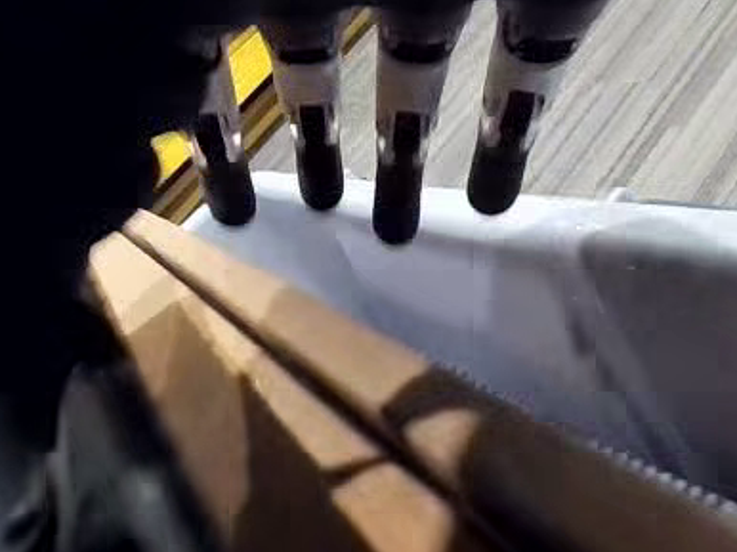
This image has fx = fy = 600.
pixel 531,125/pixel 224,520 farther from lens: Pixel 531,125
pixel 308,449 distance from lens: 9.2 centimeters
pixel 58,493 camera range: 9.8 centimeters
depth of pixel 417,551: 7.8 centimeters
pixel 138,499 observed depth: 9.7 centimeters
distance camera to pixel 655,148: 87.1 centimeters
